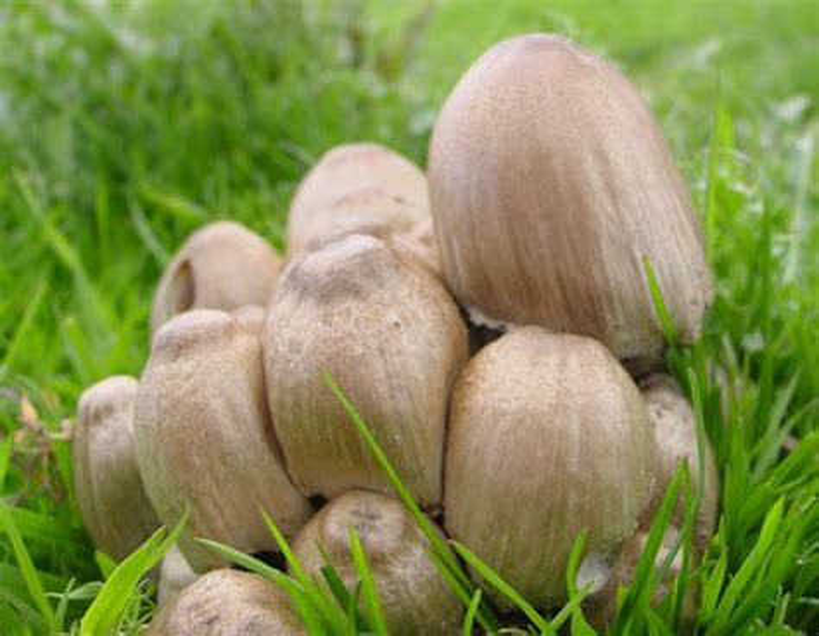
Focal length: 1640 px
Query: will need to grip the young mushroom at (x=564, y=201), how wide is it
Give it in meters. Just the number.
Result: 0.044
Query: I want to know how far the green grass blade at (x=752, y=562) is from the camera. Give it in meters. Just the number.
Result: 0.262
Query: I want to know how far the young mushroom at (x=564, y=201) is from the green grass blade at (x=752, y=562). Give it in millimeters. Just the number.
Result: 68
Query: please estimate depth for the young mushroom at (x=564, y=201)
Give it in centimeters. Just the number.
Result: 28.2
